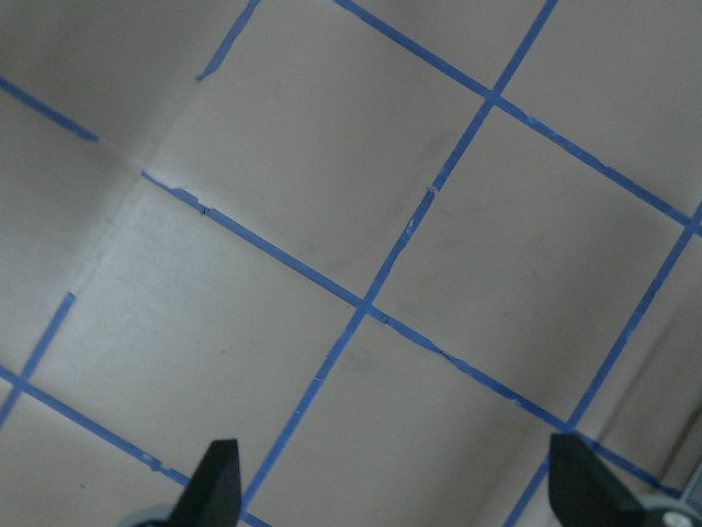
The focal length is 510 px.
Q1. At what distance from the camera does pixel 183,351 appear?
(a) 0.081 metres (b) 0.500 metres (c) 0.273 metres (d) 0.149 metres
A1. (b) 0.500 metres

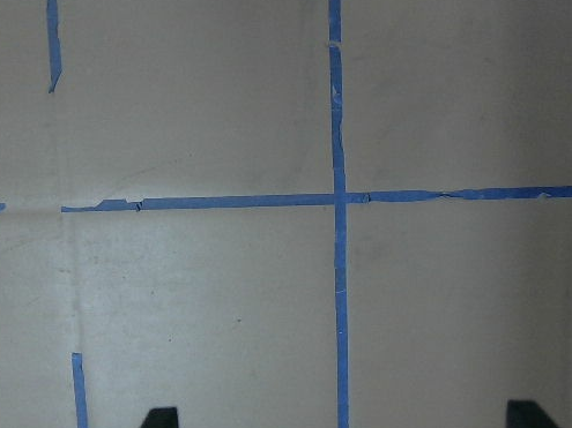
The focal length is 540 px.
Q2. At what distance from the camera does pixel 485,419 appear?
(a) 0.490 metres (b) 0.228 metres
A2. (a) 0.490 metres

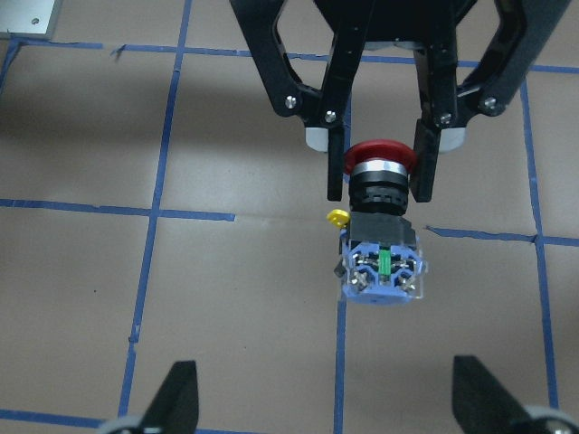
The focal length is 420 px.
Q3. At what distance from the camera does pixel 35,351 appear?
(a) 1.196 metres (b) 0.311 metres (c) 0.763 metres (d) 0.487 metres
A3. (d) 0.487 metres

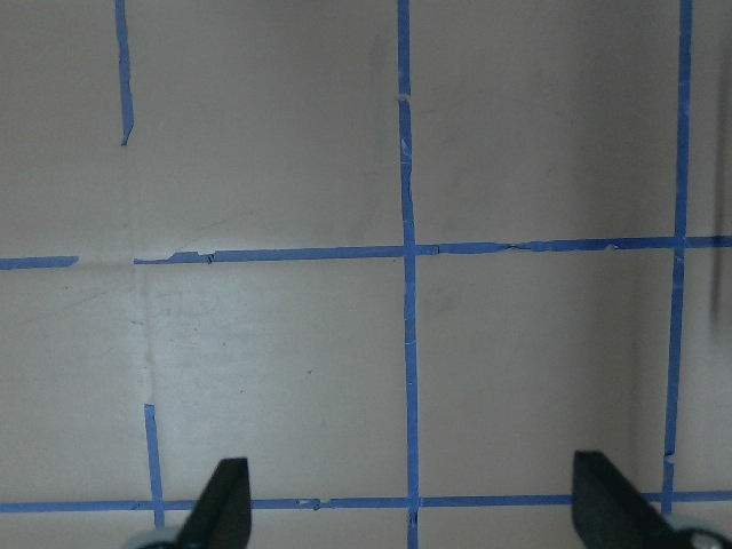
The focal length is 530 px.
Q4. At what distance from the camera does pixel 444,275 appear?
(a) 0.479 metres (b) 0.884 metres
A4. (a) 0.479 metres

